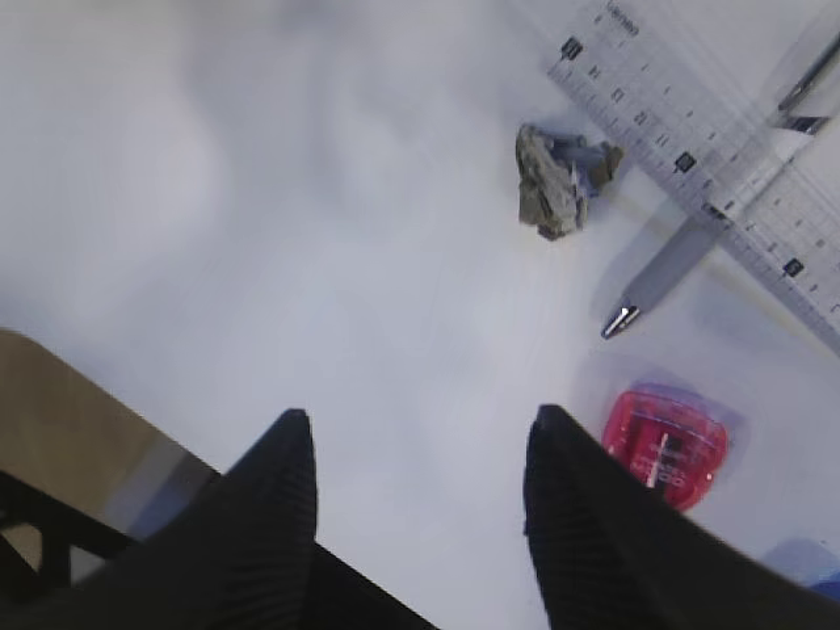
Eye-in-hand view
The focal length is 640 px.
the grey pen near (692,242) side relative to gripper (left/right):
Right.
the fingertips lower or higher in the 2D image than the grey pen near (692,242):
Lower.
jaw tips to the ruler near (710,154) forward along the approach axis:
10 cm.
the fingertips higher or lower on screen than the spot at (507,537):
Higher.
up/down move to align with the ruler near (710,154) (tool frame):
3 cm up.
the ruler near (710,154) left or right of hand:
Right.
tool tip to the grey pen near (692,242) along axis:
10 cm.
